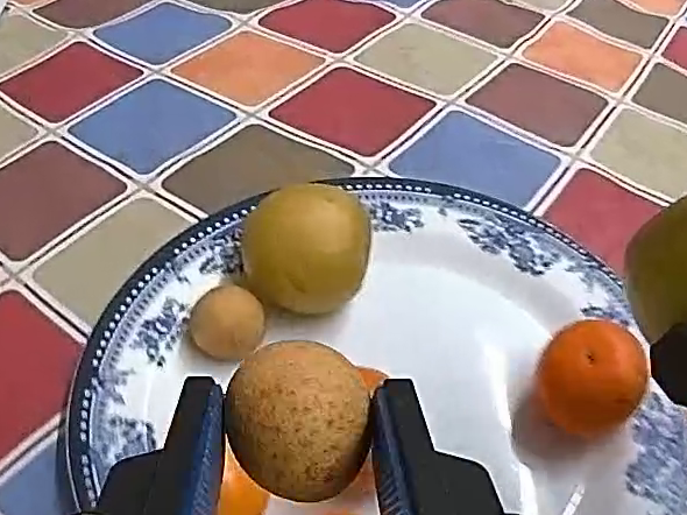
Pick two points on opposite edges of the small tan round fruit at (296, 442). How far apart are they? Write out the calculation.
Real size: about 2.7 cm
Edge pixels: (296, 340), (296, 501)
Size in pixels = 501 - 340 = 161 px
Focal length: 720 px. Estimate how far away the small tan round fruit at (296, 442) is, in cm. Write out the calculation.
Depth = focal length * real size / size in pixels = 720 * 2.7 / 161 = 12.1 cm
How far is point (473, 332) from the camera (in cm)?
26.8
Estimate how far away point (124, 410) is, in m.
0.234
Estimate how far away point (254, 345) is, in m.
0.250
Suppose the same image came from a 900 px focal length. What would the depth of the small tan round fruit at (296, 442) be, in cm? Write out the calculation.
Depth = focal length * real size / size in pixels = 900 * 2.7 / 161 = 15.1 cm
